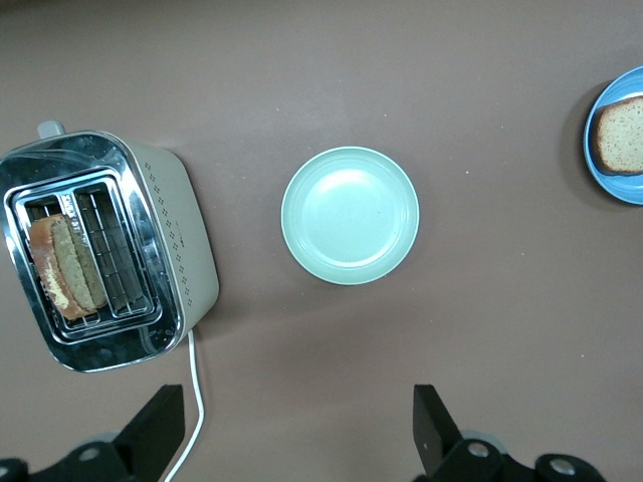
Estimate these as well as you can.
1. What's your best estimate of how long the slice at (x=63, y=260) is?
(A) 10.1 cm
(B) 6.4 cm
A
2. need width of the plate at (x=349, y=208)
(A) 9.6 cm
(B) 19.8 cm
B
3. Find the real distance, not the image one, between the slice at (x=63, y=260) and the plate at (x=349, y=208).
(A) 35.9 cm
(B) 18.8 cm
A
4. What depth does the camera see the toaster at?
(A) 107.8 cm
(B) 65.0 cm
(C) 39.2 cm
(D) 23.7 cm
C
